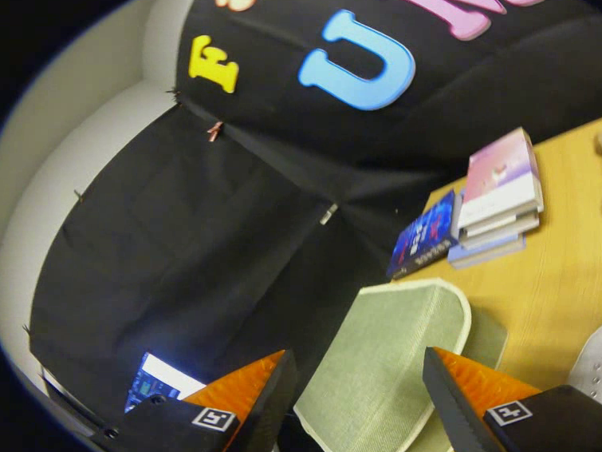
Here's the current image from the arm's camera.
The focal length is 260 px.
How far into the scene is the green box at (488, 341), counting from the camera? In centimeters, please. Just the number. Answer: 24.6
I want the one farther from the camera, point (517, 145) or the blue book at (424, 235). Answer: blue book at (424, 235)
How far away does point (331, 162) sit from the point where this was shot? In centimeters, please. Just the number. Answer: 110.9
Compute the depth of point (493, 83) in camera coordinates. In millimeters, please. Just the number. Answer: 407
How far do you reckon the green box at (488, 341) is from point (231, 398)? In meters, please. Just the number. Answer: 0.333
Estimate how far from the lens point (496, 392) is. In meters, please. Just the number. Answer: 0.061
